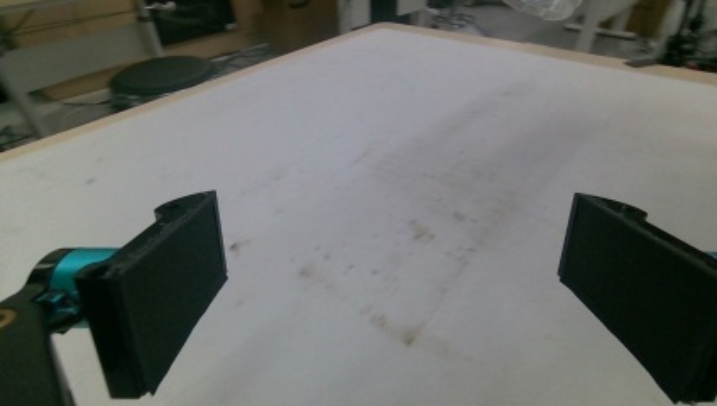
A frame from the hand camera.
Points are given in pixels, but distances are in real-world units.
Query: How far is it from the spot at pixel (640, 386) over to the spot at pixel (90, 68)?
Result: 1.975 m
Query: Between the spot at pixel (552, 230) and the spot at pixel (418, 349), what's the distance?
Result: 0.123 m
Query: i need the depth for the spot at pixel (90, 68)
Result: 1.540 m
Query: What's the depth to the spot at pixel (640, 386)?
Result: 0.152 m
